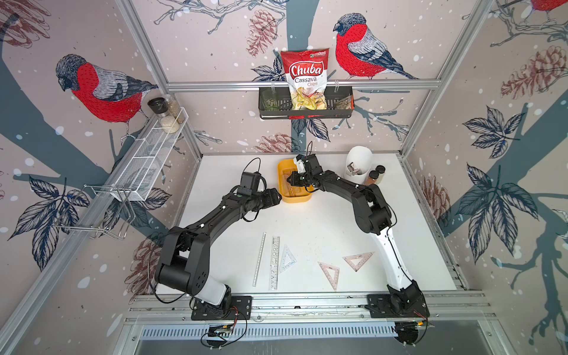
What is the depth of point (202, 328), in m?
0.72
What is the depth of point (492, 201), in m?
0.73
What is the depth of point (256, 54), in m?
0.88
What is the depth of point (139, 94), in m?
0.82
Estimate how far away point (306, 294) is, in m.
0.78
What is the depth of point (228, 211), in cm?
58.8
